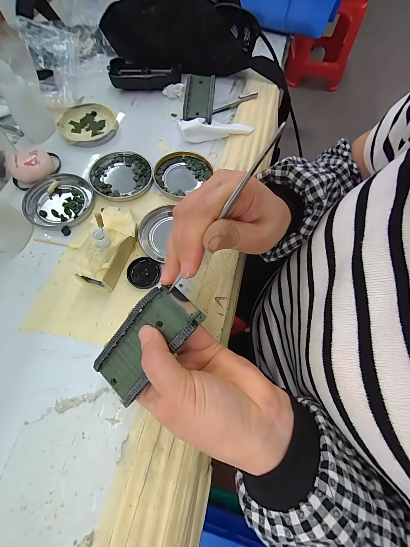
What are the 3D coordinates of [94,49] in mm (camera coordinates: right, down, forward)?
(-193, -392, 407)

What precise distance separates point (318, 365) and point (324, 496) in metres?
0.073

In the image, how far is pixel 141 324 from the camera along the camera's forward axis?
0.176 meters

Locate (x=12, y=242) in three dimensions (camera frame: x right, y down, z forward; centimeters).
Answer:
(-21.5, -3.5, 26.0)

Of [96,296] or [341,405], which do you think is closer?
[341,405]

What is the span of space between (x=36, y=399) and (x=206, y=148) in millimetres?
361

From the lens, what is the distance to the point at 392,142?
22.5 cm

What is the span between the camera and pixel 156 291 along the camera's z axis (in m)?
0.173

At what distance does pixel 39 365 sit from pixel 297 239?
274mm

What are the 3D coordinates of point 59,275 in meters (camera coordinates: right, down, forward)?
(-0.159, 0.002, 0.254)

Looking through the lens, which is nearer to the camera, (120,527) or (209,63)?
(120,527)

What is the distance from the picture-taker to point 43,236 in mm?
270

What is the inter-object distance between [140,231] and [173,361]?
0.169 meters

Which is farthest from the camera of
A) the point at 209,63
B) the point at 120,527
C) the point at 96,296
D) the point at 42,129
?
the point at 209,63

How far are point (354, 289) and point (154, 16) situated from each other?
46.5 centimetres

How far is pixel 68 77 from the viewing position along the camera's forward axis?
0.367 meters

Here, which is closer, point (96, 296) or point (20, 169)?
point (96, 296)

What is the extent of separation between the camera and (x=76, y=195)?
293mm

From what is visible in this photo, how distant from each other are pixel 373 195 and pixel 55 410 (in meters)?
0.319

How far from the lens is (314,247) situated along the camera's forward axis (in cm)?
21.3

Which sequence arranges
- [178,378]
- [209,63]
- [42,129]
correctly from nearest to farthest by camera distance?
[178,378]
[42,129]
[209,63]

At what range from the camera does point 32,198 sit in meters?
0.286

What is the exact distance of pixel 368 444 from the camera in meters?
0.143
